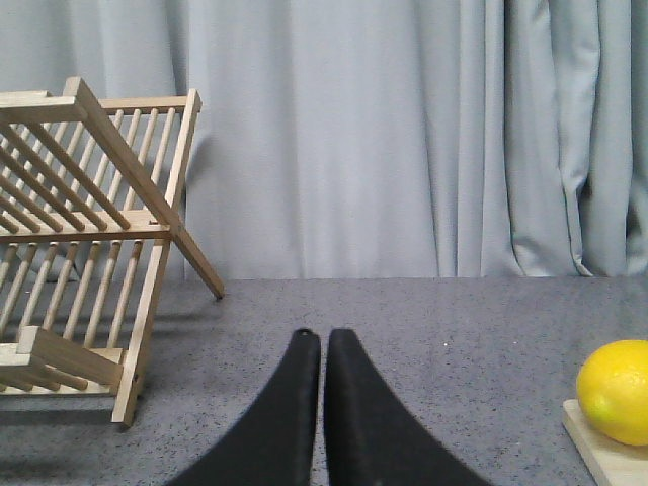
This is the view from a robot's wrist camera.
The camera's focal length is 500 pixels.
Say whether pixel (x=170, y=343) is located less than 400 mm from the camera that shot this. Reply YES or NO. NO
Compute the depth of pixel (x=44, y=386) in camera coordinates. No need to be exact. 392 mm
Give the depth of pixel (x=538, y=69) relative to the camera. No need to be exact. 624 mm
Of pixel (x=593, y=143) and pixel (x=513, y=366), which lies nearer to the camera? pixel (x=513, y=366)
Who's closer to the camera, pixel (x=178, y=417) or pixel (x=525, y=206)? pixel (x=178, y=417)
